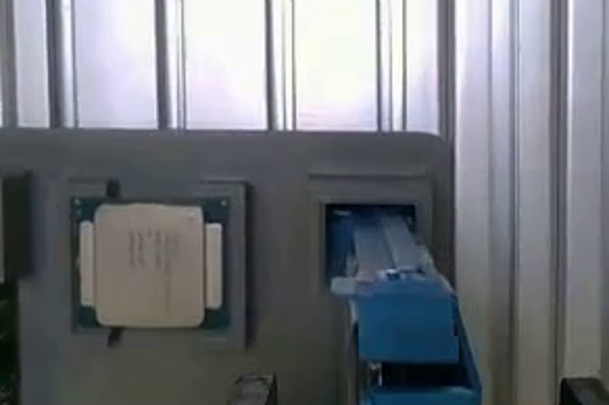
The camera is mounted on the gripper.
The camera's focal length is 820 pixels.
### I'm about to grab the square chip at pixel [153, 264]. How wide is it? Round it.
approximately 5 cm

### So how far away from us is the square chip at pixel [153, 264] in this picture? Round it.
approximately 28 cm

